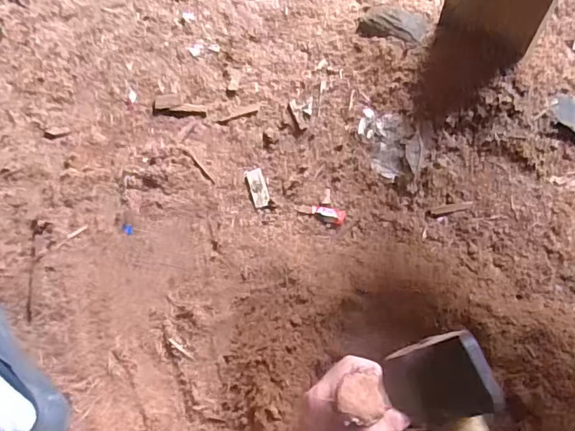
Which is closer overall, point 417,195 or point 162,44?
point 417,195

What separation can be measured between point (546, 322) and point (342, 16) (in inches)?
23.25

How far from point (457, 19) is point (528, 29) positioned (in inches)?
3.94

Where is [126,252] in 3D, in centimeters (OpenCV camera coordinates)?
(-22.3, 5.2, 72.5)

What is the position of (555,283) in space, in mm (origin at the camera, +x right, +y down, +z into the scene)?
(351, 89, 634)

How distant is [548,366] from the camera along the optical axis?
578 mm

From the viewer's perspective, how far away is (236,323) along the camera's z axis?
2.138 feet

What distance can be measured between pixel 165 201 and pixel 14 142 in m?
0.267

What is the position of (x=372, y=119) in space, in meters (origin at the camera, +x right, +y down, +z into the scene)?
(0.129, -0.145, 0.755)

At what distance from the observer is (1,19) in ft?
2.961

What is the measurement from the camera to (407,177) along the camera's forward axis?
711mm

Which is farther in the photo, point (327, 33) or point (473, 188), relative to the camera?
point (327, 33)

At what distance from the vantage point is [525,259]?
649mm

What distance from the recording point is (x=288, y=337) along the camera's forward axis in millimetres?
612

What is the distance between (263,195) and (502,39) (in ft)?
1.350

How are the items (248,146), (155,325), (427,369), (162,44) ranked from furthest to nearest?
(162,44), (248,146), (155,325), (427,369)

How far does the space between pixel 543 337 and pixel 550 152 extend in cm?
27.1

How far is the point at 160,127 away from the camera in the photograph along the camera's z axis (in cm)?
81.8

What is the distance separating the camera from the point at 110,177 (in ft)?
2.538

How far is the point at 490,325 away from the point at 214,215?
401mm

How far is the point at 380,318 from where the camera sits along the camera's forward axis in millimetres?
611

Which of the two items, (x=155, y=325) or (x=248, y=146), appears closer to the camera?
(x=155, y=325)

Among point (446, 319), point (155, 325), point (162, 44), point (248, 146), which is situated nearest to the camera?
point (446, 319)
